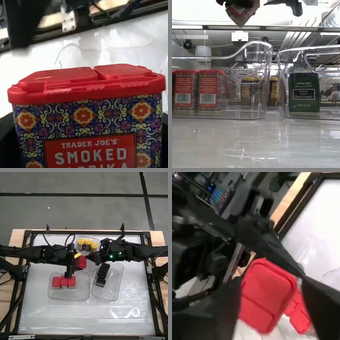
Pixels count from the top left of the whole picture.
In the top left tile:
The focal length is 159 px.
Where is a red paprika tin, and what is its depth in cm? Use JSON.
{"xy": [87, 113], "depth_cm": 6.1}
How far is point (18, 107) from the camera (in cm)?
6.1
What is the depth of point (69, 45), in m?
0.55
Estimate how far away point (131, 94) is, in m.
0.06
